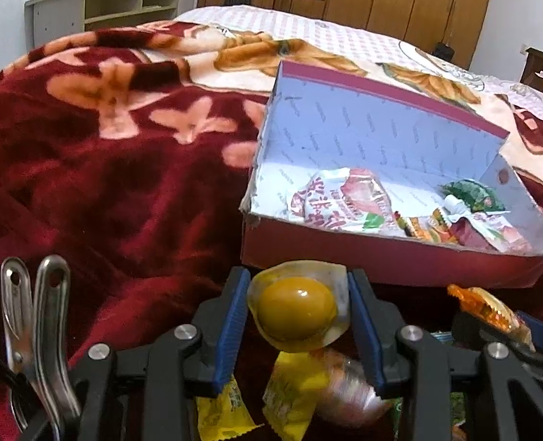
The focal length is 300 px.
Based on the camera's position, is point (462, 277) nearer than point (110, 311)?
No

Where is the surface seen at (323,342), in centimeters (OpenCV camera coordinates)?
(1.9, 4.6, 10.5)

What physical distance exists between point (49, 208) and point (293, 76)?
0.770 ft

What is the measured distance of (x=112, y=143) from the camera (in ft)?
0.800

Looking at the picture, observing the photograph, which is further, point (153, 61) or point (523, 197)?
point (153, 61)

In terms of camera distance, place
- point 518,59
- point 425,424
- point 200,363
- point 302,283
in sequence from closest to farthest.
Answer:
point 425,424, point 200,363, point 302,283, point 518,59

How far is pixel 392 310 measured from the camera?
8.8cm

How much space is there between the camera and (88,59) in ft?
0.903

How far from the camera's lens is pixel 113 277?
0.176m

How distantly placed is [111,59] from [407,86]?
0.598m

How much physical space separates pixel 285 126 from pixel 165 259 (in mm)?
181

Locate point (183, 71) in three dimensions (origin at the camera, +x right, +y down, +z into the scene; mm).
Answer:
(-133, -214, 382)

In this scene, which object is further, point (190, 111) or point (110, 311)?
point (190, 111)

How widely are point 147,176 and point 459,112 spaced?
0.311 metres

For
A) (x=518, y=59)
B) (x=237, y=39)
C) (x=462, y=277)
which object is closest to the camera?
(x=462, y=277)

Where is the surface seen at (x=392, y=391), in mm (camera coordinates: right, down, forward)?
(30, 46, 64)

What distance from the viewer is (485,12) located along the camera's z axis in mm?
1797

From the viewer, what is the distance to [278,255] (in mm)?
176

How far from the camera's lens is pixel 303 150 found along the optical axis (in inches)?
11.86

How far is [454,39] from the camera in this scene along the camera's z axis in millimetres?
2102

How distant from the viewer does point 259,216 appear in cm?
15.6

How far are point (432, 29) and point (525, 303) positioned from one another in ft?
9.790

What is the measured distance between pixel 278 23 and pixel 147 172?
2.690 ft
